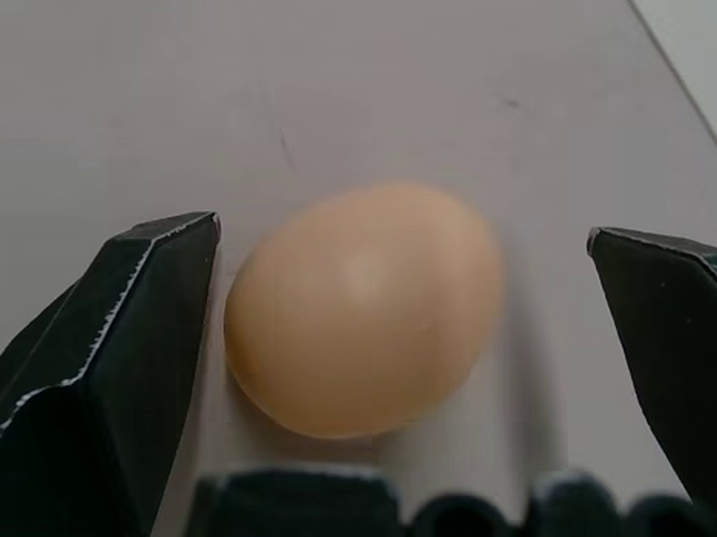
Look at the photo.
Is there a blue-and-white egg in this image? no
Locate an egg and estimate the distance from the camera (inches). column 365, row 305, 3.4 inches
